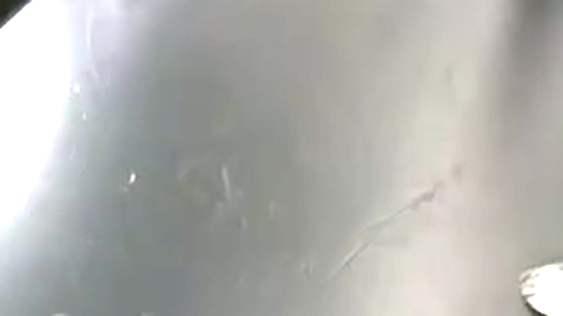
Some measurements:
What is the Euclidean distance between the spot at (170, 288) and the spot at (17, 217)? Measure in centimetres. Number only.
10.6

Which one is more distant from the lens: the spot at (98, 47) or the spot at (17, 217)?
spot at (98, 47)

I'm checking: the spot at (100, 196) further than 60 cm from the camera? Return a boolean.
False

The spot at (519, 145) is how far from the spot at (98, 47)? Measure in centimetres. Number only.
27.3

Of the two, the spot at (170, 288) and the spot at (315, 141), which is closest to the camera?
spot at (170, 288)

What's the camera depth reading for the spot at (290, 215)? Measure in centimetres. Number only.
29.1

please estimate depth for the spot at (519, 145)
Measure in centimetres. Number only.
29.3

